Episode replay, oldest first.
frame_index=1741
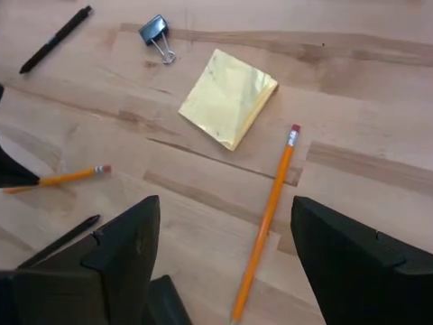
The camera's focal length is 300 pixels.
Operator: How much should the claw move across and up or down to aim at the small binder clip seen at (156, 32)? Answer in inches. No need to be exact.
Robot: left 3 inches, up 3 inches
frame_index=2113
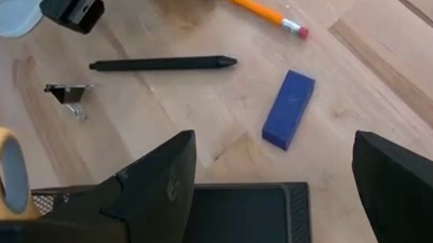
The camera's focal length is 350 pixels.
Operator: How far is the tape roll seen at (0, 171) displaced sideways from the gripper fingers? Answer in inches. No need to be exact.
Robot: left 4 inches
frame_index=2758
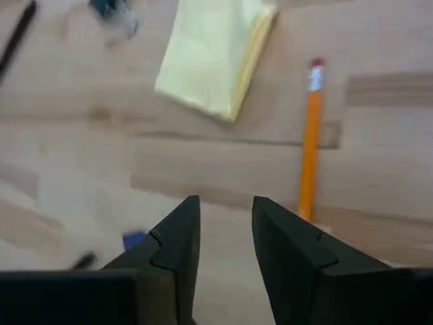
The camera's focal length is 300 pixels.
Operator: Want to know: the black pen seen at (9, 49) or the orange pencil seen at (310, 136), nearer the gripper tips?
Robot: the orange pencil
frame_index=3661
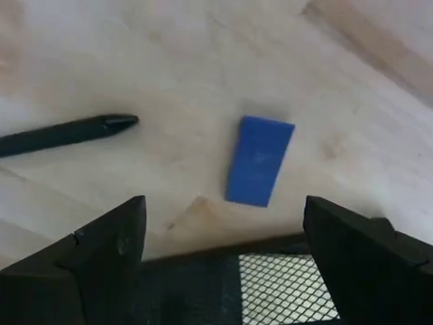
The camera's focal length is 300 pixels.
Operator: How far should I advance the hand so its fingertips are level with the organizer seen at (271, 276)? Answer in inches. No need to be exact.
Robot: roughly 1 inch
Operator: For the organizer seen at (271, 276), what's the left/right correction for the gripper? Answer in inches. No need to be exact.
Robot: right 1 inch
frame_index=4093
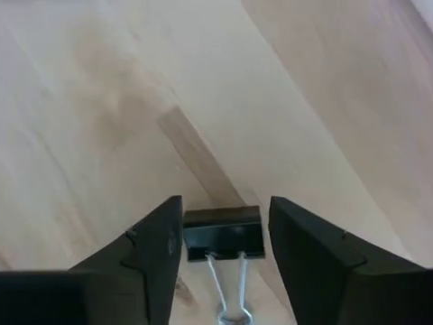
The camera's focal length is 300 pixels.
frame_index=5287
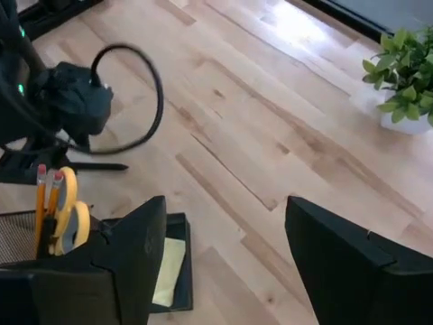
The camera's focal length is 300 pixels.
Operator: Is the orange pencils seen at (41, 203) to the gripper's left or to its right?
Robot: left
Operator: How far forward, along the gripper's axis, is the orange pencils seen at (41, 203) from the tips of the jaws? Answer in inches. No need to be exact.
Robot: roughly 7 inches
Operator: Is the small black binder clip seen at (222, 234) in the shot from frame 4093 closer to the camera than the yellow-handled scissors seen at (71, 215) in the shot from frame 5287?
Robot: yes
